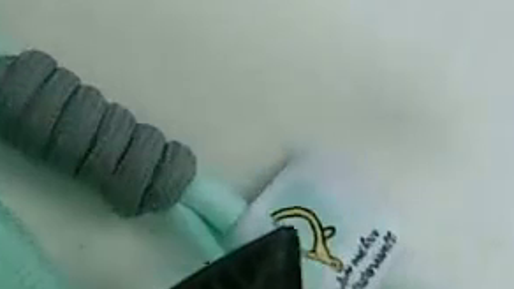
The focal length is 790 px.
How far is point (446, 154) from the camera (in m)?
0.171
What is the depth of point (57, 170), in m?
0.158
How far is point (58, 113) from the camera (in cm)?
15.4
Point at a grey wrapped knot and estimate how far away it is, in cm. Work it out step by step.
Location: (78, 125)
Edges: (55, 168), (102, 95)
Apparent size = sqrt((102 - 55)^2 + (168 - 95)^2) = 87 px
Real size ≈ 1.7 cm
Distance from the camera = focal length * real size / apparent size = 790 * 1.7 / 87 = 15.4 cm
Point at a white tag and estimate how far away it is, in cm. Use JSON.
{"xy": [340, 249], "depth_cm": 16.7}
